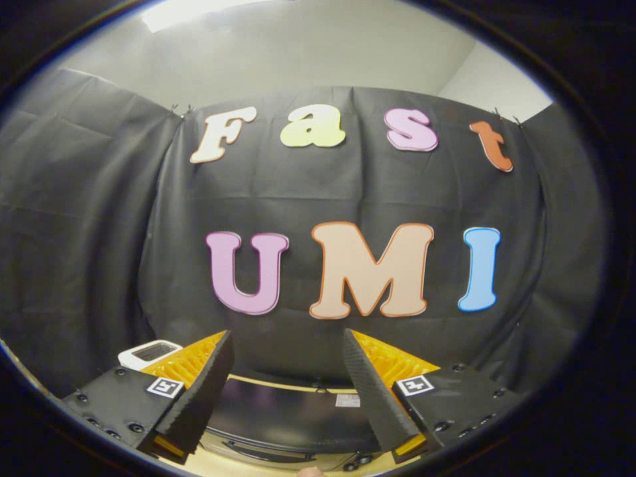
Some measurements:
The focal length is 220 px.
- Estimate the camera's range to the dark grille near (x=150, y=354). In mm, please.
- 416 millimetres
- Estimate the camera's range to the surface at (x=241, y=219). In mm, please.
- 731 millimetres
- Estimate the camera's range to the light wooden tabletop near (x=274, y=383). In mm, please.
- 640 millimetres
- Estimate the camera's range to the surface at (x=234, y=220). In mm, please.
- 733 millimetres
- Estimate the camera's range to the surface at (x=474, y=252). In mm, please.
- 613 millimetres
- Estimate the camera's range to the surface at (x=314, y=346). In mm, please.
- 647 millimetres
